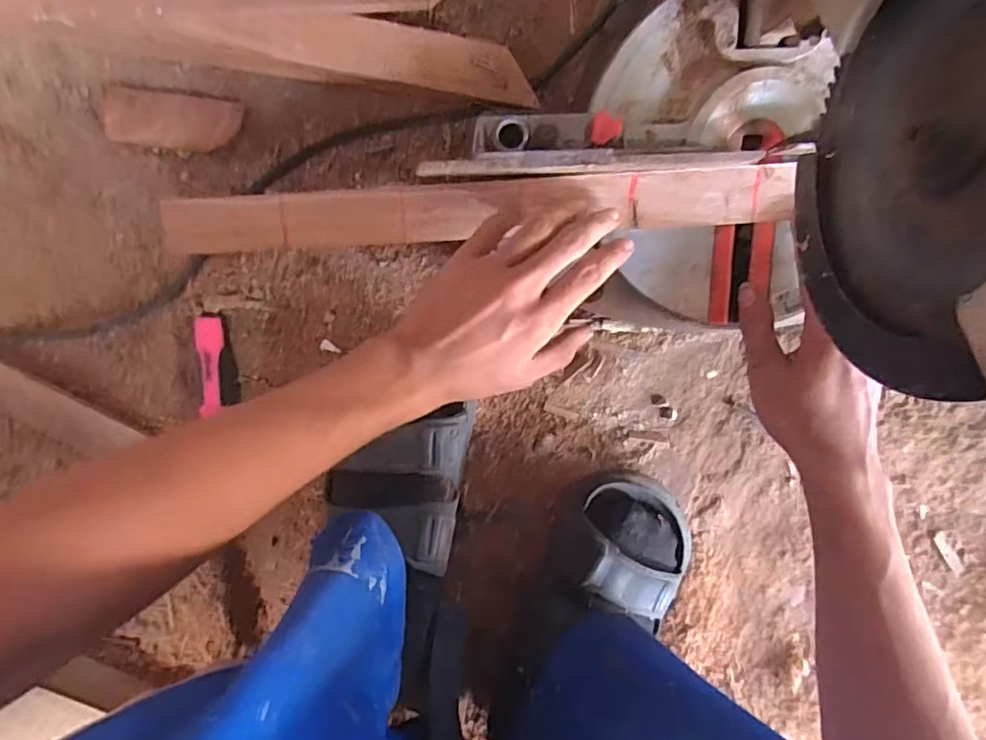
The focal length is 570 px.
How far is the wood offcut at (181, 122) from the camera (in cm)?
40.8
